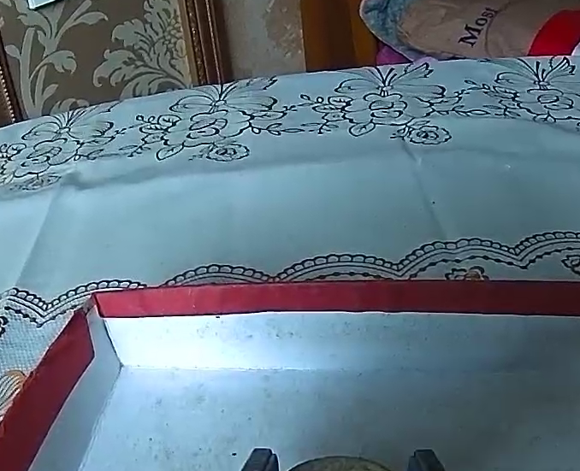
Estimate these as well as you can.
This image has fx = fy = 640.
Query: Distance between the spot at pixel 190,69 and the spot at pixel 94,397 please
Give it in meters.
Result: About 0.80 m apart.
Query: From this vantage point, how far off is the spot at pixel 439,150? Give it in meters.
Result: I'd estimate 0.36 m.
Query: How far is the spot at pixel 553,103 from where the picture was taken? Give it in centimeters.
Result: 42 cm from the camera.
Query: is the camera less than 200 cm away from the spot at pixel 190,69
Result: yep
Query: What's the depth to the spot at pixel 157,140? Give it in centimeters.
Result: It's about 42 cm away.
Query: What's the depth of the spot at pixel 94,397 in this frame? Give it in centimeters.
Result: Close to 21 cm.
